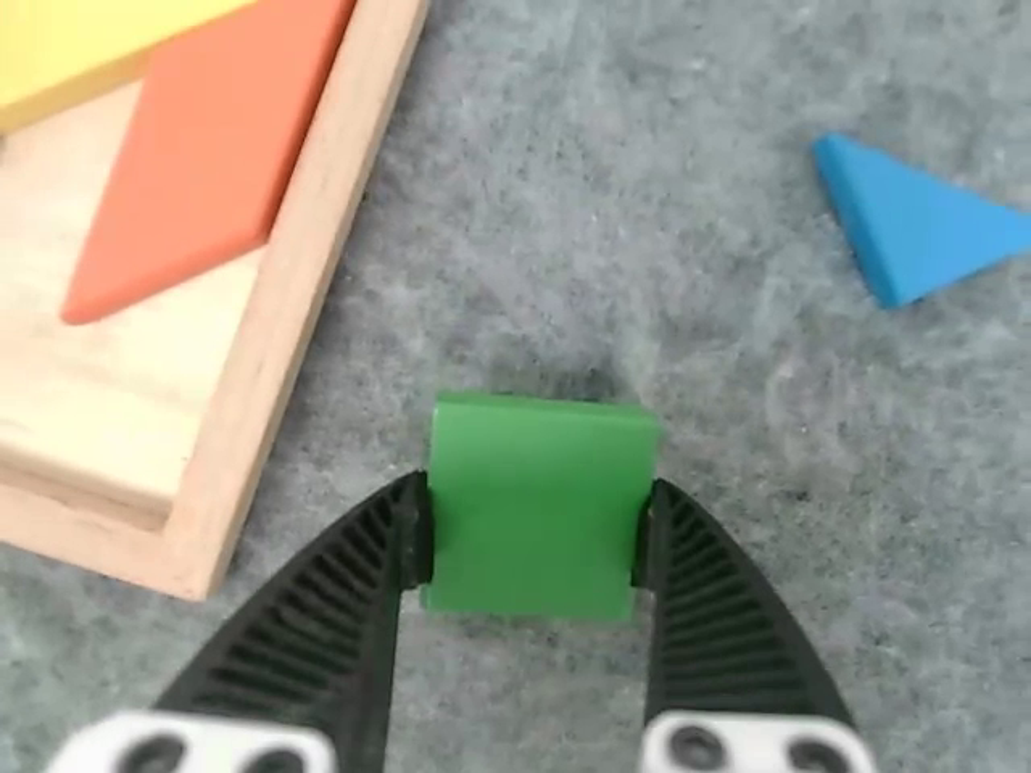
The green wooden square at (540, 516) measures 3.4cm across.
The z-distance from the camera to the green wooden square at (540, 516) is 12.2cm.
